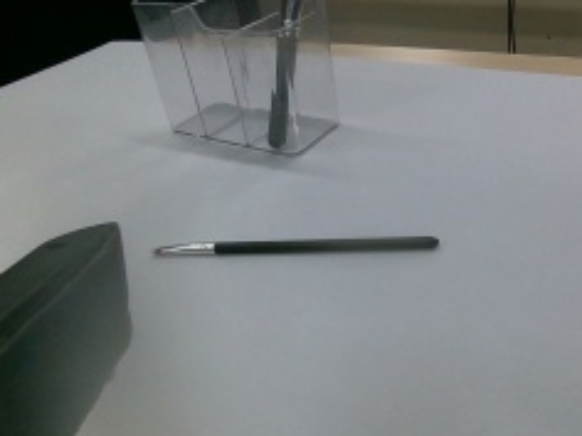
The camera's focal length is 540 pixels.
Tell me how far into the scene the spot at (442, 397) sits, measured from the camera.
The spot at (442, 397) sits about 0.191 metres away.
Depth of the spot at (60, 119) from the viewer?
Somewhere near 0.498 metres.
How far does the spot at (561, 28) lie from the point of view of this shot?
It's about 1.367 metres away.
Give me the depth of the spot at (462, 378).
About 0.196 metres from the camera.
